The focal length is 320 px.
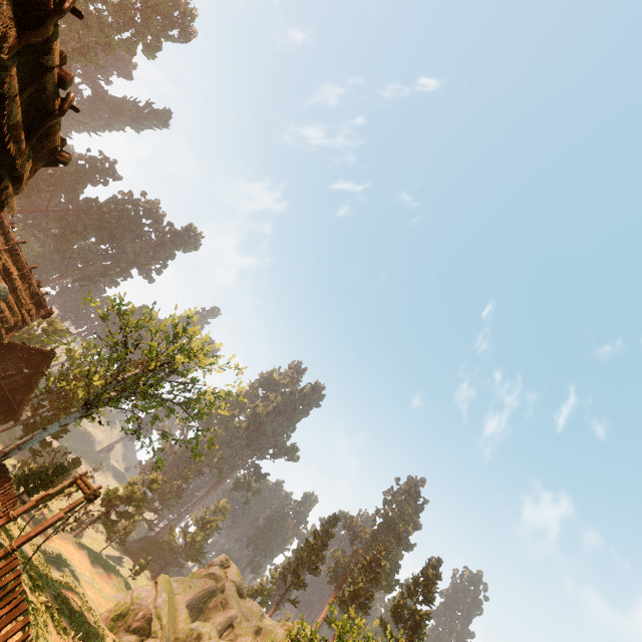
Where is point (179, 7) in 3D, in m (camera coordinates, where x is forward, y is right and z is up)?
(60.00, -26.53, 58.59)

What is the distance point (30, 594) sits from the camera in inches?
566

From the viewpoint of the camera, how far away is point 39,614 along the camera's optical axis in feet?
45.5

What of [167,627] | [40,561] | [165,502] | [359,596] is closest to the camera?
[40,561]

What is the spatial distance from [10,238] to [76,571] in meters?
32.9

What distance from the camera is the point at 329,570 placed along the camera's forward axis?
6178 centimetres

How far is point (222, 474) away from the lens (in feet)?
255

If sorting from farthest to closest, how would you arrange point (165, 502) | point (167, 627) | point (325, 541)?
point (165, 502), point (325, 541), point (167, 627)

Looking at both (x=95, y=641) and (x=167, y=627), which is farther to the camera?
(x=167, y=627)

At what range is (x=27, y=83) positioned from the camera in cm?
571

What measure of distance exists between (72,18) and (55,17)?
225 feet

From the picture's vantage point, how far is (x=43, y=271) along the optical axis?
7738cm

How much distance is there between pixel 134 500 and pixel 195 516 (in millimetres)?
24380

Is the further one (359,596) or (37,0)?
(359,596)

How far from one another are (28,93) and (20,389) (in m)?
34.1

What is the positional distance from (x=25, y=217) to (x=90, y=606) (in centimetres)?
7701

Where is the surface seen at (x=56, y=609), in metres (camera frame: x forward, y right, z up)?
(17.14, -14.11, -15.40)

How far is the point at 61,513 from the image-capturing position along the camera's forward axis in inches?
484

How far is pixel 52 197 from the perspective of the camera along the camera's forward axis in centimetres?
6688

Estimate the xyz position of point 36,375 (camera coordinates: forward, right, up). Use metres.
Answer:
(29.92, -26.51, -5.10)

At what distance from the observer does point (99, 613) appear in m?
27.7

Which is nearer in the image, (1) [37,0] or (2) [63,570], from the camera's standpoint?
(1) [37,0]

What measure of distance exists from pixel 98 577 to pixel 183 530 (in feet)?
87.2
